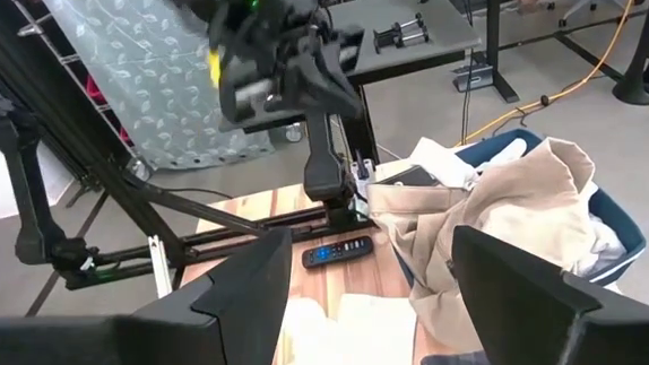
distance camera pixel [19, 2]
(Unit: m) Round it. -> 2.03 m.
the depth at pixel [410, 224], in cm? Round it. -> 56 cm.
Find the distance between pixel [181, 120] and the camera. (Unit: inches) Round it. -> 95 in.
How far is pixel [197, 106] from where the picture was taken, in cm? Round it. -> 236 cm.
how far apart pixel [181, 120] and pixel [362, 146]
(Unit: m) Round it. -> 1.68 m.
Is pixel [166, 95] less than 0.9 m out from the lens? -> No.
